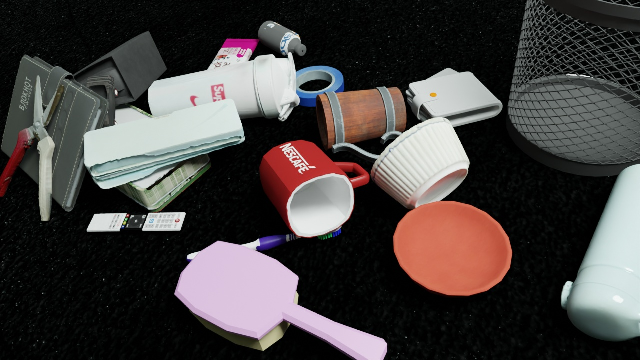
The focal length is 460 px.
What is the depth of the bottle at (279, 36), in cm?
83.7
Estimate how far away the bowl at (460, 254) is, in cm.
50.1
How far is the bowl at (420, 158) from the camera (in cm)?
54.5
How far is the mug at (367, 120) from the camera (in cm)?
63.6
